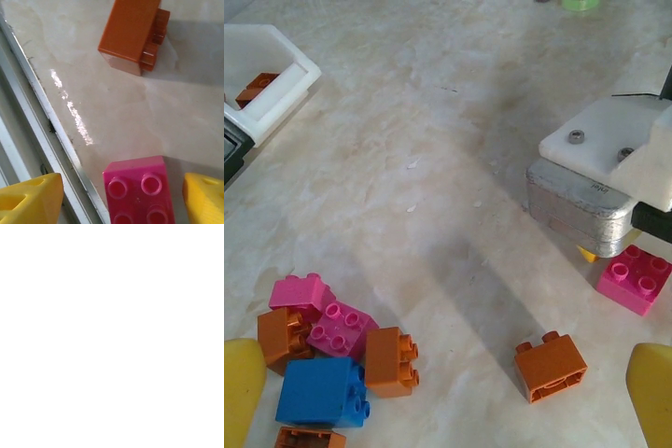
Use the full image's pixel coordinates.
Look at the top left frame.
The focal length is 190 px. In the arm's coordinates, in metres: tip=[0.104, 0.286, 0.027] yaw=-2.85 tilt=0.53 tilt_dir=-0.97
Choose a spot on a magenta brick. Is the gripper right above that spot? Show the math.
Magenta brick: pixel (137, 191)
Spot straight below the gripper: (123, 182)
Offset right in the picture ≈ 0.007 m
Offset up in the picture ≈ -0.003 m
Picture right, in the arm's axes = (cos(yaw), sin(yaw)) = (cos(-2.85), sin(-2.85)) = (-0.958, -0.287)
Picture up, in the arm's axes = (-sin(yaw), cos(yaw)) = (0.287, -0.958)
Move = offset right · picture right + offset up · picture up = 0.007 · (-0.958, -0.287) + (-0.003) · (0.287, -0.958) = (-0.008, 0.001) m
New position = tip + move = (0.104, 0.286) + (-0.008, 0.001) = (0.096, 0.287) m
Distance to move = √((-0.008)² + 0.001²) = 0.008 m
Lined up (within 0.02 m)? 0.008 < 0.02, so yes
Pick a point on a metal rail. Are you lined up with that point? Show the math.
Metal rail: pixel (31, 104)
Spot straight below the gripper: (123, 182)
Offset right in the picture ≈ -0.069 m
Offset up in the picture ≈ 0.042 m
Picture right, in the arm's axes = (cos(yaw), sin(yaw)) = (cos(-2.85), sin(-2.85)) = (-0.958, -0.287)
Picture up, in the arm's axes = (-sin(yaw), cos(yaw)) = (0.287, -0.958)
Move = offset right · picture right + offset up · picture up = -0.069 · (-0.958, -0.287) + 0.042 · (0.287, -0.958) = (0.078, -0.020) m
New position = tip + move = (0.104, 0.286) + (0.078, -0.020) = (0.182, 0.266) m
Distance to move = √(0.078² + (-0.020)²) = 0.081 m
Lined up (within 0.02 m)? 0.081 ≥ 0.02, so no
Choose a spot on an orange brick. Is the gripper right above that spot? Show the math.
Orange brick: pixel (132, 33)
Spot straight below the gripper: (123, 182)
Offset right in the picture ≈ 0.007 m
Offset up in the picture ≈ 0.068 m
Picture right, in the arm's axes = (cos(yaw), sin(yaw)) = (cos(-2.85), sin(-2.85)) = (-0.958, -0.287)
Picture up, in the arm's axes = (-sin(yaw), cos(yaw)) = (0.287, -0.958)
Move = offset right · picture right + offset up · picture up = 0.007 · (-0.958, -0.287) + 0.068 · (0.287, -0.958) = (0.013, -0.067) m
New position = tip + move = (0.104, 0.286) + (0.013, -0.067) = (0.117, 0.219) m
Distance to move = √(0.013² + (-0.067)²) = 0.068 m
Lined up (within 0.02 m)? 0.068 ≥ 0.02, so no
